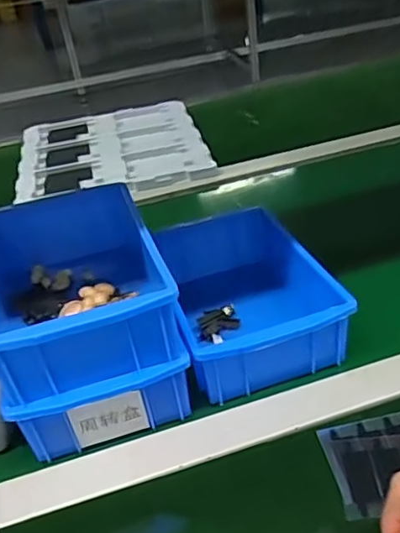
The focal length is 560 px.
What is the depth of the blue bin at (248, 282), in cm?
51.0
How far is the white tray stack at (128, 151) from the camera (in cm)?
88.7
